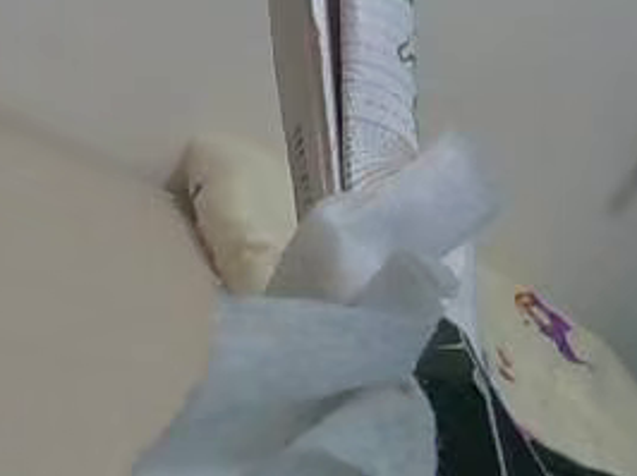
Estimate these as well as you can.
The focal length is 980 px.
**Question:** Which is nearest the camera out of the spot at <219, 216> and the spot at <324, 240>?
**Answer:** spot at <324, 240>

**Question:** Which is nearest the camera out of the spot at <324, 269> and the spot at <362, 63>?
**Answer:** spot at <324, 269>

**Question:** Which is nearest the camera out of the spot at <125, 218> and the spot at <326, 362>?
**Answer:** spot at <326, 362>

**Question:** is the spot at <108, 242> further away than 200 cm from cam
(Y/N)
**Answer:** N

**Question:** what's the real distance the spot at <324, 269> to the spot at <362, 63>
Use cm. Just the number.
**Answer:** 3.8

**Question:** Could you tell me how far apart the spot at <219, 216> and the spot at <324, 240> really are, in cm? Just the number.
**Answer:** 89.2

